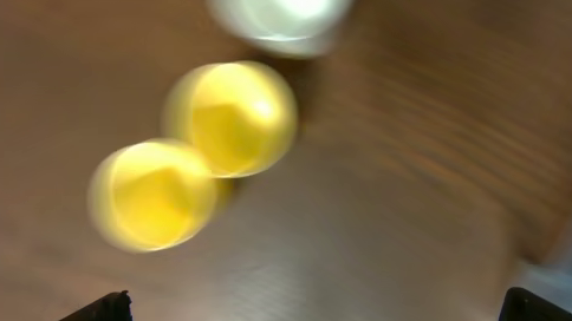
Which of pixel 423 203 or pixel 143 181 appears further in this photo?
pixel 423 203

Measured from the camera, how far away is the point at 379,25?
1.096ft

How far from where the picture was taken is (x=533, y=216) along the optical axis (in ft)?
1.011

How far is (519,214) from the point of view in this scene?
31.0 cm

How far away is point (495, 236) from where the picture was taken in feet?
1.027

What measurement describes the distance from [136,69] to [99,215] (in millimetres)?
144

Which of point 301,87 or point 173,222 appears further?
point 301,87

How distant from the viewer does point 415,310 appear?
323 millimetres

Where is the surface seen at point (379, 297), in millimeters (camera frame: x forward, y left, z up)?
(328, -83, -121)

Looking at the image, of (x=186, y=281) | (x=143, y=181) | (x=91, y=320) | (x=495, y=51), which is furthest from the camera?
(x=186, y=281)

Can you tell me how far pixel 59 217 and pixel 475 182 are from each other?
388mm

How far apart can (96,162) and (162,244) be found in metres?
0.151

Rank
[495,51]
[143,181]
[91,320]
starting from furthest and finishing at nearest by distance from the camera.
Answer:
[495,51], [143,181], [91,320]

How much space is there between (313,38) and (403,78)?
0.087 m

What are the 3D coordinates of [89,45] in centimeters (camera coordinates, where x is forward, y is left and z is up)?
(38.1, 18.7, 11.0)

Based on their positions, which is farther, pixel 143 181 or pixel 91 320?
pixel 143 181

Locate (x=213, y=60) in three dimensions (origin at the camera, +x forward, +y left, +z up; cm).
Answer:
(35.9, 6.6, 9.1)

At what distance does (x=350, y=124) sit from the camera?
0.336m

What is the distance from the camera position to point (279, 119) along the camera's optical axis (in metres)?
0.338

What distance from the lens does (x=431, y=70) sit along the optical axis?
0.326m

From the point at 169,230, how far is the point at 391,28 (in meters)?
0.247

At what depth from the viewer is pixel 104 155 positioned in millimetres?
375

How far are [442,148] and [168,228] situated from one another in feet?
0.759
